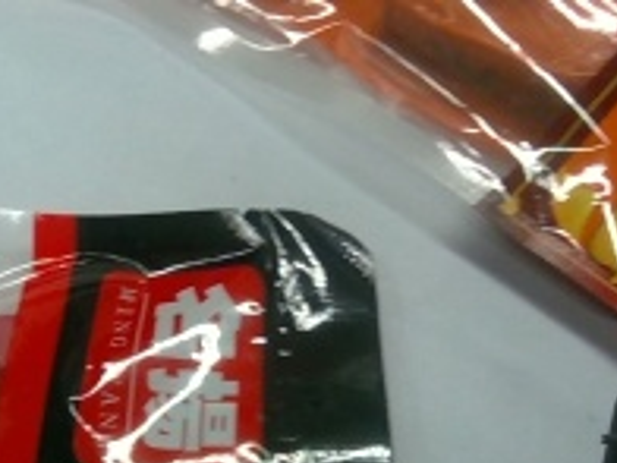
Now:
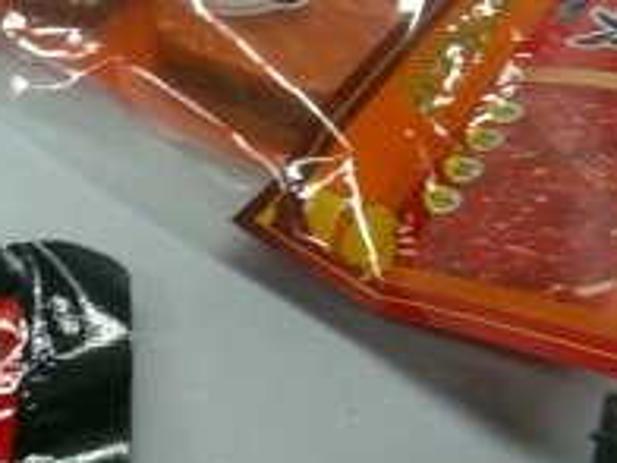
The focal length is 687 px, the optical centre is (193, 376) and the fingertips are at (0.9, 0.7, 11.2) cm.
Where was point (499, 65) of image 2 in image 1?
out of view
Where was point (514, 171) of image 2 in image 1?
out of view
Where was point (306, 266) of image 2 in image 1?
[552, 262]
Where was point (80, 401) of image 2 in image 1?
[330, 382]
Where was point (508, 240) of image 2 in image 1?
out of view
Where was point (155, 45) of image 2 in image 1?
[383, 11]
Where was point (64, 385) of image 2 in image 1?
[310, 363]
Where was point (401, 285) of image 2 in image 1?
out of view
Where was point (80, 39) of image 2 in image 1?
out of view
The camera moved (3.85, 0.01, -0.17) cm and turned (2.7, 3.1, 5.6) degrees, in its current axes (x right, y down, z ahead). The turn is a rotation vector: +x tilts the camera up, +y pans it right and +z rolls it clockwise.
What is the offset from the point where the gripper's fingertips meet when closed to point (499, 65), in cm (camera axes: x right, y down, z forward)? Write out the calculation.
In image 1: out of view, so can't triangulate
Depth: about 16.8 cm
Right of the camera: about 7.6 cm
Down from the camera: about -7.7 cm
Offset = (right, down, depth) - fingertips = (7.6, -7.7, 16.8) - (0.9, 0.7, 11.2) = (6.7, -8.4, 5.6) cm
If I closed now, would that point be between the fingertips? no
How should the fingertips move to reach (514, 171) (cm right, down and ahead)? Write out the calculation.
In image 1: out of view, so can't triangulate
Depth: about 14.9 cm
Right of the camera = (x - centre x) * depth / focal length = (514 - 193) * 14.9 / 687 = 7.0 cm
Down from the camera = (y - centre y) * depth / focal length = (171 - 376) * 14.9 / 687 = -4.4 cm
Offset = (right, down, depth) - fingertips = (7.0, -4.4, 14.9) - (0.9, 0.7, 11.2) = (6.1, -5.1, 3.7) cm
If I closed now, would that point be between the fingertips? no
